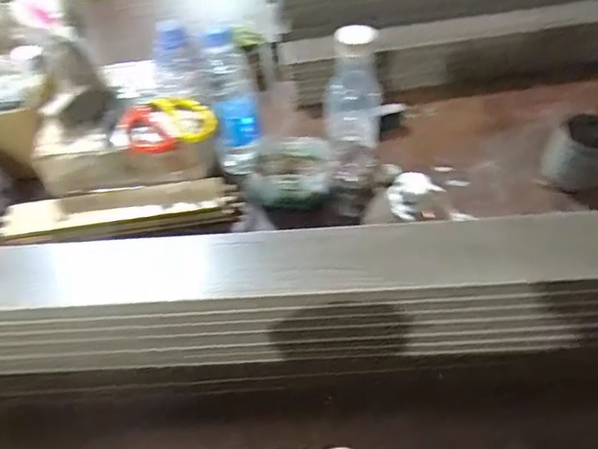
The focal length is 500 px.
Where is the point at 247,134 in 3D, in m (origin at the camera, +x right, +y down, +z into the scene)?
(-0.071, -0.122, 0.677)

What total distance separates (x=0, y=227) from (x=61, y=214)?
8.1 cm

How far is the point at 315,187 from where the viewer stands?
2.103 ft

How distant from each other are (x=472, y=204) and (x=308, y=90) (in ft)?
1.019

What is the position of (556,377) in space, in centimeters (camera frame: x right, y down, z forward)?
(23.2, 13.8, 46.7)

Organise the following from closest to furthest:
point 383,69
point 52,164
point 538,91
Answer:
point 52,164, point 383,69, point 538,91

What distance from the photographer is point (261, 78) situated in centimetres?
89.5

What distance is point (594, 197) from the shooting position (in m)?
0.651

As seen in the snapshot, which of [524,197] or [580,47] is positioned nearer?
[524,197]

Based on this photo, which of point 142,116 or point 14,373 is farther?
point 142,116

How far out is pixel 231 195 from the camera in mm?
677

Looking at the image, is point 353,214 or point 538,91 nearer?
point 353,214

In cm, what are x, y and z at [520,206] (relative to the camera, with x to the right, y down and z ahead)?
(31.0, -2.6, 72.2)

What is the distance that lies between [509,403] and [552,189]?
32.4 cm

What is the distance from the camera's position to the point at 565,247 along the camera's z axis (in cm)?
55.8

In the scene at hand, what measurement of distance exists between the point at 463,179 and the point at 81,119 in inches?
21.01

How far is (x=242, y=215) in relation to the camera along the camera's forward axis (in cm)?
67.9

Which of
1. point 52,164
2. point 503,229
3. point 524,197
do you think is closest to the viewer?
point 503,229

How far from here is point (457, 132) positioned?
28.81 inches

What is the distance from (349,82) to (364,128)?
0.238 feet

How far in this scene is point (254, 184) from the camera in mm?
653

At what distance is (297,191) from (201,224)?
0.140m

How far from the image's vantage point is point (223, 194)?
26.41 inches
